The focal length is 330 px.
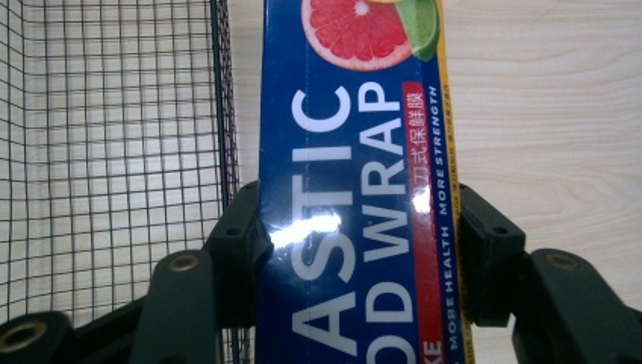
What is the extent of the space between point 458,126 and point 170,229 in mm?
242

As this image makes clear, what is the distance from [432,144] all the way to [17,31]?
0.31 metres

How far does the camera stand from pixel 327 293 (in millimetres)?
76

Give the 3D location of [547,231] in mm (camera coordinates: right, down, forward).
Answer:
(191, 41, 276)

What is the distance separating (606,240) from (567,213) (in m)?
0.04

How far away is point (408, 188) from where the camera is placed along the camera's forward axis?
8.0cm

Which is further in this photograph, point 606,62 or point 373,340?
point 606,62

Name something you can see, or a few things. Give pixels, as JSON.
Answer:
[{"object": "wire basket", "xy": [114, 152]}]

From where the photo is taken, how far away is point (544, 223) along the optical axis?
276 mm

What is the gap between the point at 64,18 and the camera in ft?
0.80

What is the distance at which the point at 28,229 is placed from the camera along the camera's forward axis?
0.749 feet

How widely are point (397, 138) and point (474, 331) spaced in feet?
0.80

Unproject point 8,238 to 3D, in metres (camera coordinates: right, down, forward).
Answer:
(-0.217, 0.039, 0.227)

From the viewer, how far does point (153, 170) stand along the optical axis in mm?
242

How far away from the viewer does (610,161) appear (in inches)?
11.34

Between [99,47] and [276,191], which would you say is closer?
[276,191]

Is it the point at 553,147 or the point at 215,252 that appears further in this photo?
the point at 553,147

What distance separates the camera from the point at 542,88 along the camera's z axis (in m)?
0.29
